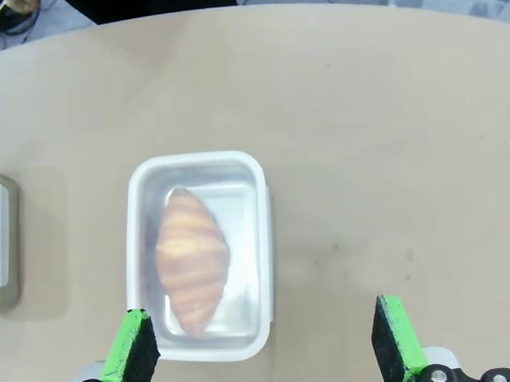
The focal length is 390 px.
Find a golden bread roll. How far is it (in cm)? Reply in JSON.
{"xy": [191, 251], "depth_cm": 35.9}
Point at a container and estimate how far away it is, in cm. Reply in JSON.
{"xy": [227, 182], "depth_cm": 40.3}
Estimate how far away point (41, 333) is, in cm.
41.6
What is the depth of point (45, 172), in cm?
44.4
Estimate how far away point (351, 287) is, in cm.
38.2
